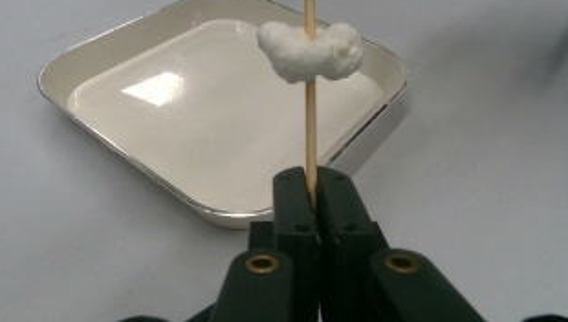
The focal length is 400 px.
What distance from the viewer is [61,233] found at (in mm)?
151

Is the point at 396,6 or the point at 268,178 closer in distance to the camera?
the point at 268,178

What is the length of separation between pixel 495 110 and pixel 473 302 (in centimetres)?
12.8

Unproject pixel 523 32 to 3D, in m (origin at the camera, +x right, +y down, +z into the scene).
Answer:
(0.176, -0.095, 0.304)

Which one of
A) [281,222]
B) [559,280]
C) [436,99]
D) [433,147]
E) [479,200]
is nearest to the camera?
[281,222]

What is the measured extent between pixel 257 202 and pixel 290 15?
14.1 cm

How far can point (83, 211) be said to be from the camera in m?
0.159

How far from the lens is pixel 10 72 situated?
0.220 meters

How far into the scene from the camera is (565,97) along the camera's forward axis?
24.6 centimetres

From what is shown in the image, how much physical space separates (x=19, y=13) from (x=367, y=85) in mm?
237

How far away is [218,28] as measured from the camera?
0.879ft

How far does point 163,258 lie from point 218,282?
0.077 ft

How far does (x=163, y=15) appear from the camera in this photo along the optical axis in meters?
0.246

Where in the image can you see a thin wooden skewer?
[308, 96]

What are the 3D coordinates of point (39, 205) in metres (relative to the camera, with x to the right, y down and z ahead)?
(-0.101, 0.019, 0.159)

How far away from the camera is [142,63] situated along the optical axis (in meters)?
0.233

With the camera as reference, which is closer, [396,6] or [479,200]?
[479,200]

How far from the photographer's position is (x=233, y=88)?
22.2 centimetres
